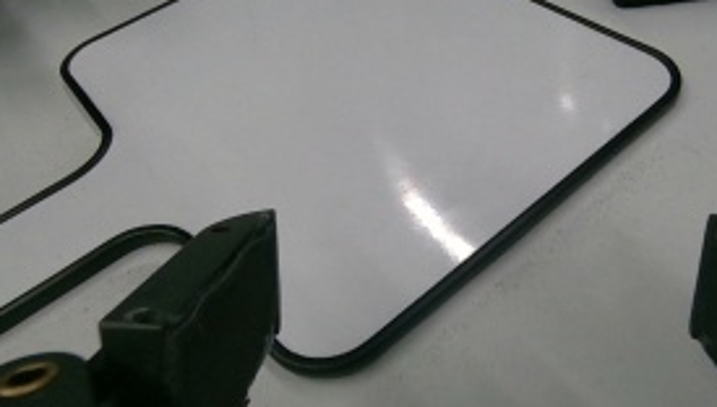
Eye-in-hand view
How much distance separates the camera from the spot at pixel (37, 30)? 11.4 in.
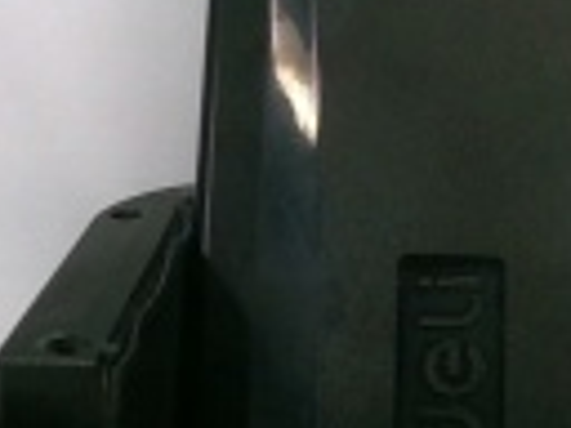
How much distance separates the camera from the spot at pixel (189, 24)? 5.0 in.
